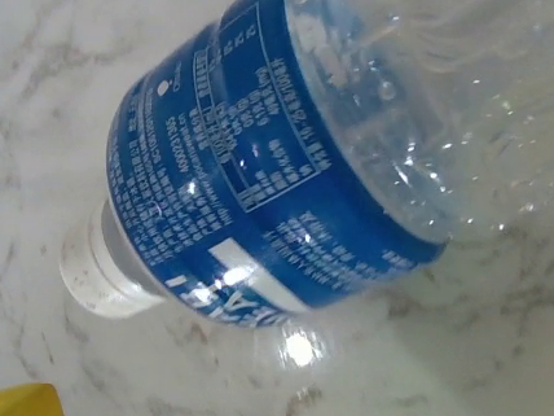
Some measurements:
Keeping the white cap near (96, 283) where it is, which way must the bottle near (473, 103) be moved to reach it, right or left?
Left
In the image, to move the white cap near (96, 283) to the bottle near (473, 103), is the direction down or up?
Up
